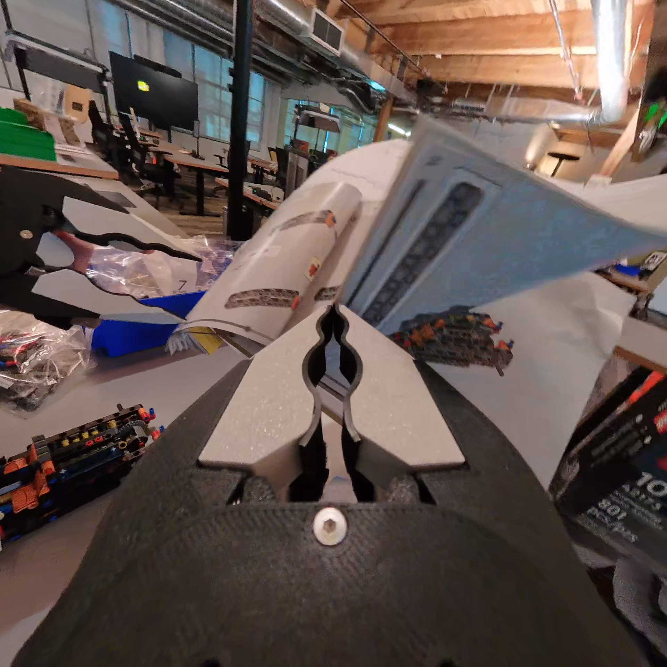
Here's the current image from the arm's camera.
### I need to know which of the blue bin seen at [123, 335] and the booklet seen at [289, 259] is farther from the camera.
the blue bin

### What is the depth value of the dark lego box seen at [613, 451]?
about 9.5 in

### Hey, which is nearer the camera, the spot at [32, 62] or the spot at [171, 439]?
the spot at [171, 439]

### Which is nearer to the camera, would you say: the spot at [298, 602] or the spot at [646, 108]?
the spot at [298, 602]

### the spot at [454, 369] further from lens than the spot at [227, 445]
yes

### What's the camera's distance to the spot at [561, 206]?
about 3.4 in

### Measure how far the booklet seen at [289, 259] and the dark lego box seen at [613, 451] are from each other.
about 13.0 in

